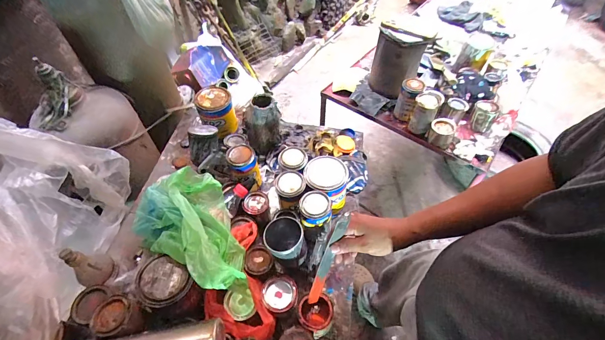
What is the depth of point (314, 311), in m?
0.59
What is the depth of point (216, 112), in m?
0.85
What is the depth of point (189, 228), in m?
0.55
